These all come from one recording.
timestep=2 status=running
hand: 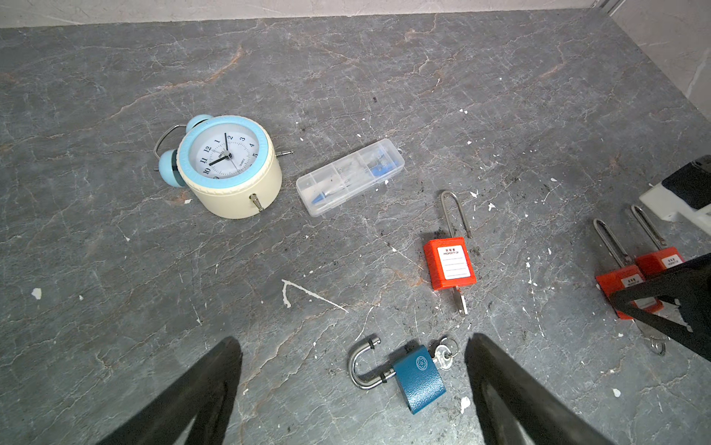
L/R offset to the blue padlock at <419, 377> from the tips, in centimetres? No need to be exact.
6 cm right
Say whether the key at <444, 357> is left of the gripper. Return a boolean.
false
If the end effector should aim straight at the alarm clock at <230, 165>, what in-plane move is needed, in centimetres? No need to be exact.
11 cm left; 2 cm up
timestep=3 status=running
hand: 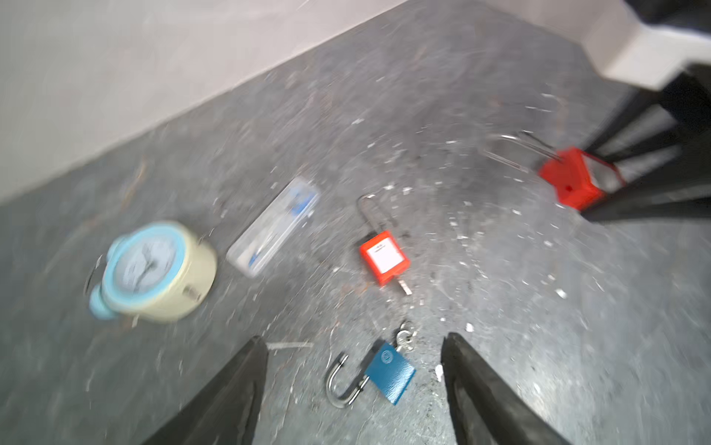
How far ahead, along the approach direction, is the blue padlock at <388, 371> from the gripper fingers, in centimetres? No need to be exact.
8 cm
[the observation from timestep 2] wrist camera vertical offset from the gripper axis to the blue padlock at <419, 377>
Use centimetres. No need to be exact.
13 cm down
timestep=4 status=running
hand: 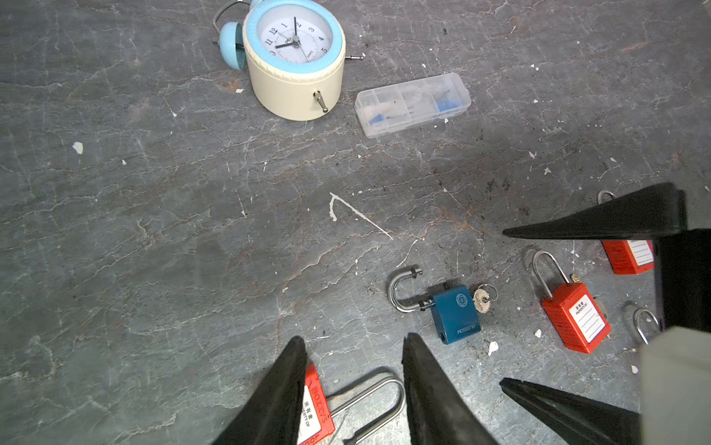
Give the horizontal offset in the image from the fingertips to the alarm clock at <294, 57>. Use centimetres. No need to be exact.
4 cm left
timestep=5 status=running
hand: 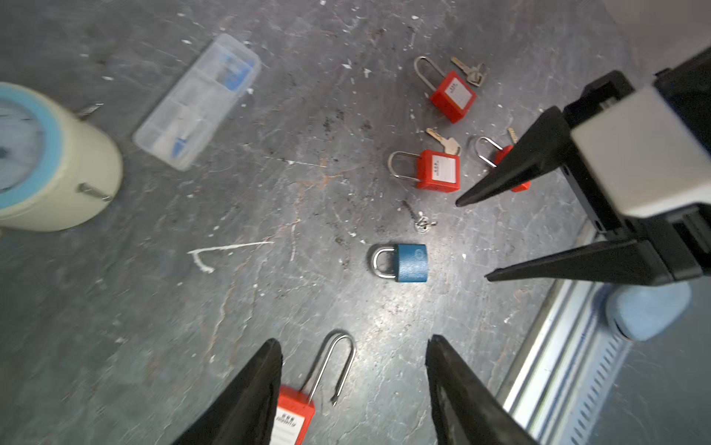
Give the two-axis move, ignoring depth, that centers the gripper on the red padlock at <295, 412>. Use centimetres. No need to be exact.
5 cm left; 14 cm down
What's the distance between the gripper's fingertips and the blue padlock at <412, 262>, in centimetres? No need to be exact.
18 cm
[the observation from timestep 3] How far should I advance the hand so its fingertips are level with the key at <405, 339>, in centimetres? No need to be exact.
11 cm
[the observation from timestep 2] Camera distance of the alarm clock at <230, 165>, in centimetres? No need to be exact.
22 cm
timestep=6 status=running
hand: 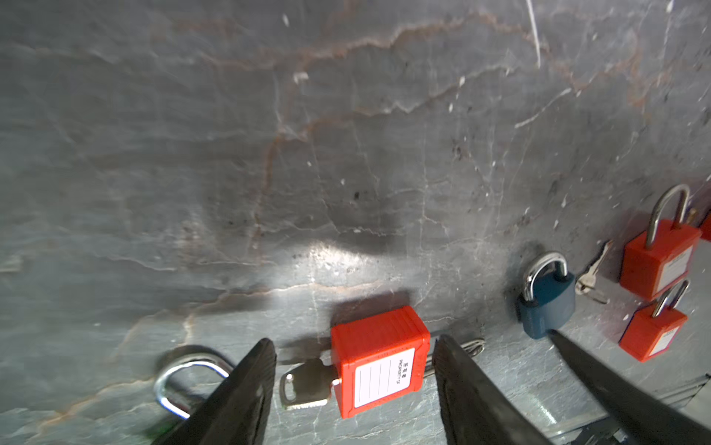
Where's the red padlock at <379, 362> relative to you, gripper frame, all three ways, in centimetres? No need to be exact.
1 cm right; 2 cm down; 1 cm forward
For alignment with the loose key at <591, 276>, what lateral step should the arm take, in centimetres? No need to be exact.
18 cm right
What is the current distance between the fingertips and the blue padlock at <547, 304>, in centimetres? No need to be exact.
14 cm
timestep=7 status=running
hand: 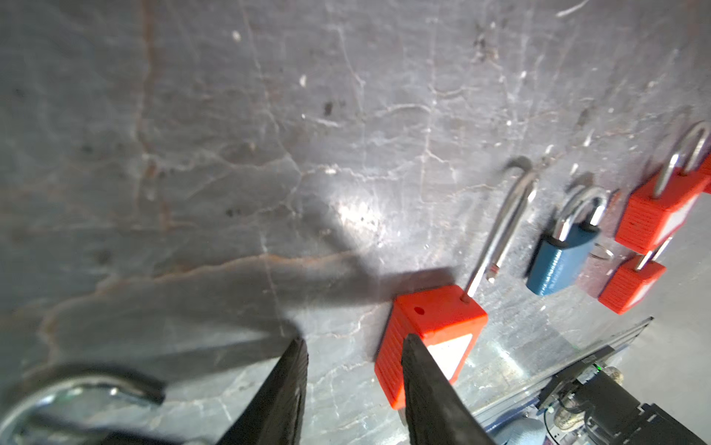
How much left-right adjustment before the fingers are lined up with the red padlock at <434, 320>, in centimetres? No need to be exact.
3 cm right
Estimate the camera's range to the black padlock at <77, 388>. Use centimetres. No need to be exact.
7 cm
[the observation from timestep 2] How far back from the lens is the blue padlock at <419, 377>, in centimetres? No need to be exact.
21 cm
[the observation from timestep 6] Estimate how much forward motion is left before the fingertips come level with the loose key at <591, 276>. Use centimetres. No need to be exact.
8 cm
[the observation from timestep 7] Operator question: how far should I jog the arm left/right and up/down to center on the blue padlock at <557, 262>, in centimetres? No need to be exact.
11 cm right; 0 cm up
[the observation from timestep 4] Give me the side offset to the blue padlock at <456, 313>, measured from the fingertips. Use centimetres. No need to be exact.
9 cm right
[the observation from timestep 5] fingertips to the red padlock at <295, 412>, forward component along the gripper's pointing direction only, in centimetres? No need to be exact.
5 cm
